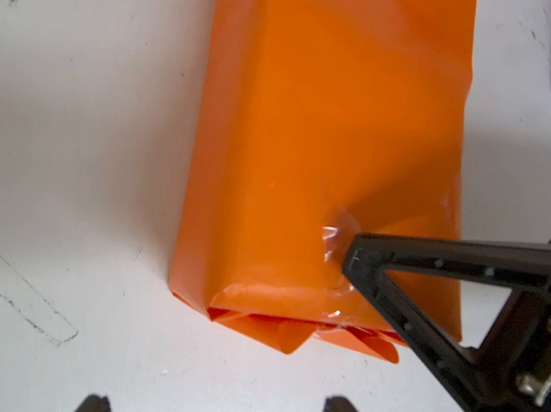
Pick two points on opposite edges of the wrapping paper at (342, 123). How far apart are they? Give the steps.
True size ≈ 14.8 cm
Edges: (201, 100), (462, 143)
Apparent size = √((462 − 201)² + (143 − 100)²) = 265 px
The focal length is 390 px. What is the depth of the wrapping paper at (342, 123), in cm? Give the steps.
Depth = focal length × true size ÷ apparent size = 390 × 14.8 ÷ 265 = 21.8 cm
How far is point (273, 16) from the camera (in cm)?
20.1
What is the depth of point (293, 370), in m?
0.242
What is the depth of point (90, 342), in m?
0.202
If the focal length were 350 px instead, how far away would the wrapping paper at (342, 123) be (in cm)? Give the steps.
Depth = focal length × true size ÷ apparent size = 350 × 14.8 ÷ 265 = 19.5 cm
